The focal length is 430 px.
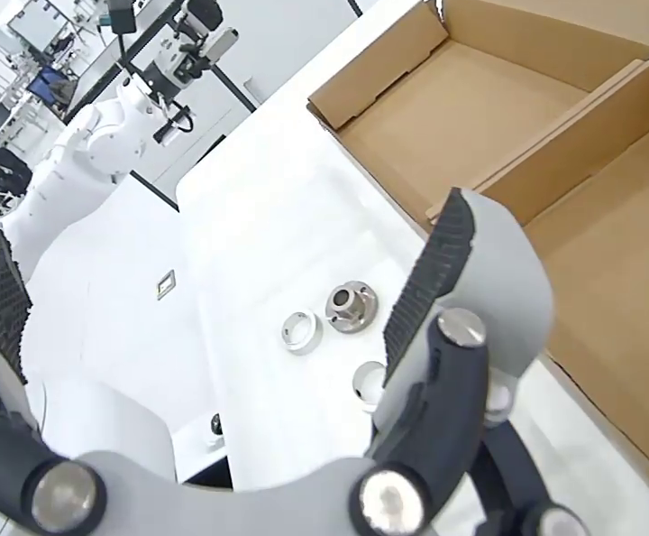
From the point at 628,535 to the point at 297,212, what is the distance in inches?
17.30

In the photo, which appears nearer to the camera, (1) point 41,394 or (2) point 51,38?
(1) point 41,394

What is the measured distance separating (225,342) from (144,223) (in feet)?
7.159

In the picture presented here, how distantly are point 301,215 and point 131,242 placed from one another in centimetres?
218.9

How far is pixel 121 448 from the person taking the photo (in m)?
0.469

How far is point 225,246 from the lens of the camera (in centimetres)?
66.1

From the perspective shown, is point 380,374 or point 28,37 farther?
point 28,37

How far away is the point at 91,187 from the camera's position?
1.898 feet

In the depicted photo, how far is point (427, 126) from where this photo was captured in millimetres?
543

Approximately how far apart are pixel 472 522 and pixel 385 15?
2.410 feet

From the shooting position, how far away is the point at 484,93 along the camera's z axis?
523 millimetres

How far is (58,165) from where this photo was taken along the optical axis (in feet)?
1.801

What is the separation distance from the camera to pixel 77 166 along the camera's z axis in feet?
1.826

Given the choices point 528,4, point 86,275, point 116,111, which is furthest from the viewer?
point 86,275

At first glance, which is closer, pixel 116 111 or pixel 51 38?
pixel 116 111

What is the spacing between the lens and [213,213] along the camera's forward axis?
2.414ft

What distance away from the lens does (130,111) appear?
53.6 cm

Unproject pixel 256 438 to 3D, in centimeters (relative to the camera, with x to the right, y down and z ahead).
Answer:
(-7.3, 17.2, 45.6)

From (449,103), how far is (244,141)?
15.70 inches

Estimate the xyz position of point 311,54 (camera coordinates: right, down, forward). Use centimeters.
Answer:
(-3.7, -54.2, 107.0)

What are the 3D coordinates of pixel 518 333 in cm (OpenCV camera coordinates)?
(3.6, 1.2, 9.3)

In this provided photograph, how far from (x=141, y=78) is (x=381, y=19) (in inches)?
17.65

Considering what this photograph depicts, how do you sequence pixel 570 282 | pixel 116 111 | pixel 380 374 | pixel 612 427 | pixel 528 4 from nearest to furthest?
pixel 612 427
pixel 570 282
pixel 380 374
pixel 528 4
pixel 116 111
